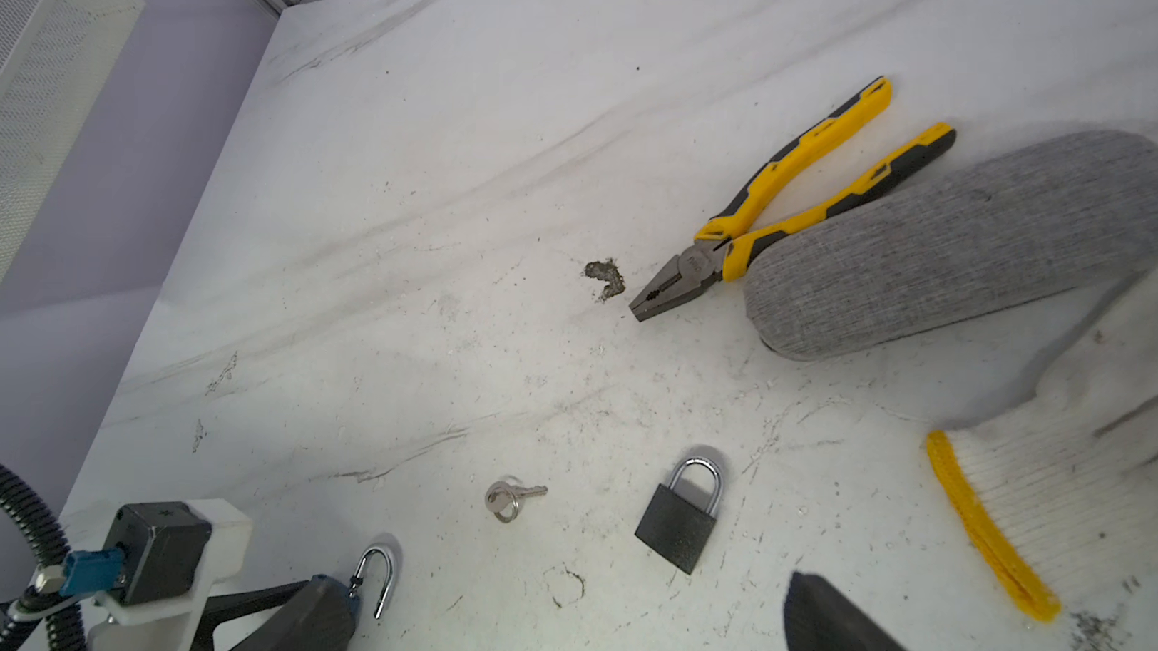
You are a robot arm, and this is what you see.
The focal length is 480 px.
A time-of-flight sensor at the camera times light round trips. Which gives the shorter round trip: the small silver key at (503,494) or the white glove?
The white glove.

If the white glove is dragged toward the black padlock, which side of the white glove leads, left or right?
Left.

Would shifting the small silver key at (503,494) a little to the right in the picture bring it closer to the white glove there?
Yes.

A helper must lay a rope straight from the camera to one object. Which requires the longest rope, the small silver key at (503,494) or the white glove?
The small silver key.

